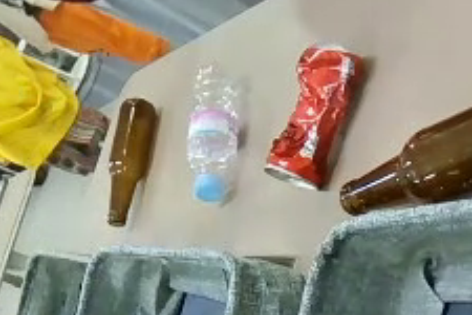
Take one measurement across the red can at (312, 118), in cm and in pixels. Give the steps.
Physical size ≈ 12.5 cm
Opposite edges: (291, 181), (338, 46)
Size in the image = sqrt((338 - 291)^2 + (181 - 46)^2) = 143 px
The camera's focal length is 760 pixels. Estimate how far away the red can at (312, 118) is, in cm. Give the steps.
Depth = focal length * physical size / size in the image = 760 * 12.5 / 143 = 66.4 cm
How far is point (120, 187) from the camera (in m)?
1.056
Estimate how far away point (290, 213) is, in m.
0.689
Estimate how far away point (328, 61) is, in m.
0.642
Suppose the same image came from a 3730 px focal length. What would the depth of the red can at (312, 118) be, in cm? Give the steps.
Depth = focal length * physical size / size in the image = 3730 * 12.5 / 143 = 326.0 cm
